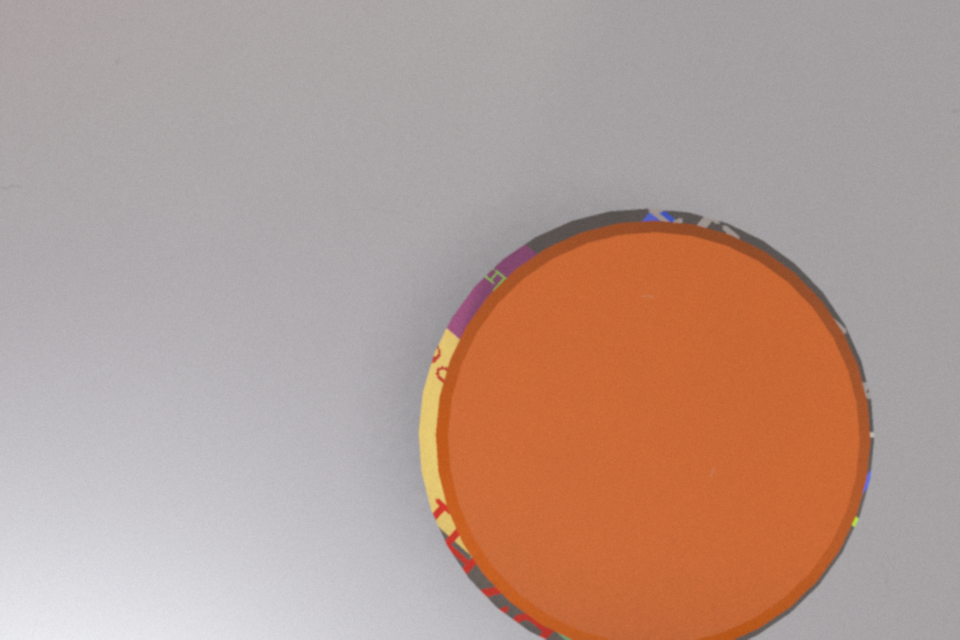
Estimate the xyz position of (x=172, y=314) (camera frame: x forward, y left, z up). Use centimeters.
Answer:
(59.8, 6.3, 0.1)

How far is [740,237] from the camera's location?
48.8 cm

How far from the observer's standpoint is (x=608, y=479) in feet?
1.537

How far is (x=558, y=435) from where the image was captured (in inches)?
18.44

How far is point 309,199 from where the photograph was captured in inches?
23.55

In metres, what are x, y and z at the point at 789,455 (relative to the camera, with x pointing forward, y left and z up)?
(0.468, -0.049, -0.022)

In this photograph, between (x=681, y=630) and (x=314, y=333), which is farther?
(x=314, y=333)

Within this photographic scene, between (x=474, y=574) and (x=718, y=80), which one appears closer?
(x=474, y=574)

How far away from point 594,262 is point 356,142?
0.456 feet

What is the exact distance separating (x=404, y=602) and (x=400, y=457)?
0.097ft

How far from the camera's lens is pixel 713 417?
1.537ft

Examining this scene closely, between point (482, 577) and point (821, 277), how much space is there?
14.1cm

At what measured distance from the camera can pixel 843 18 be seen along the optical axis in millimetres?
599

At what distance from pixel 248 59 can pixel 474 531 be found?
6.44 inches

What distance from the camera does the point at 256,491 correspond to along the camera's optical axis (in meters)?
0.597

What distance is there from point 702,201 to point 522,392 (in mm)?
140

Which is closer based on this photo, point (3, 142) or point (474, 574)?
point (474, 574)

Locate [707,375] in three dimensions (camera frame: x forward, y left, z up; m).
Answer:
(0.469, -0.036, -0.009)

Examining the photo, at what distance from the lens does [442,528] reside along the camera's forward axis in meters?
0.488

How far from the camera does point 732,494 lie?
1.536 ft
